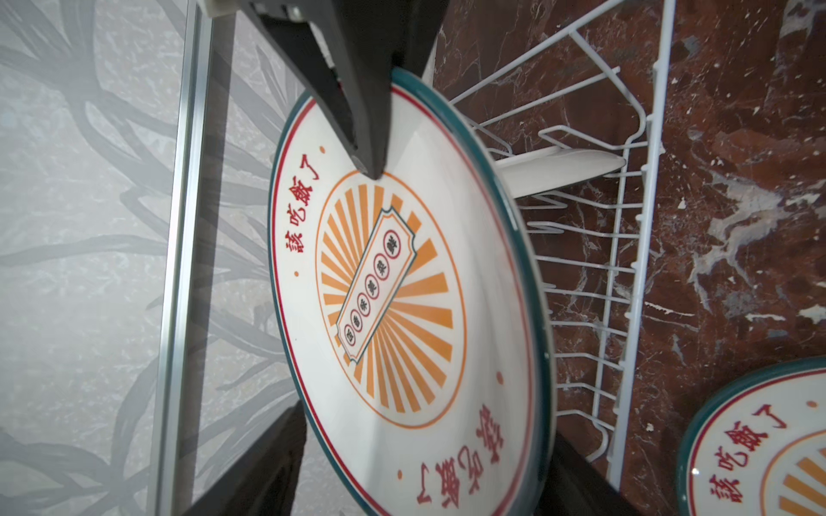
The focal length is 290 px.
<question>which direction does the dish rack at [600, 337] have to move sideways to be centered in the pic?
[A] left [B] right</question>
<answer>A</answer>
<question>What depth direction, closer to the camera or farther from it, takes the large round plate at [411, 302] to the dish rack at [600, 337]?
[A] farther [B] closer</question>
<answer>A</answer>
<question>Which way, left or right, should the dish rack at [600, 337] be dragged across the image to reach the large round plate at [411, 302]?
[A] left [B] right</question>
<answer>A</answer>
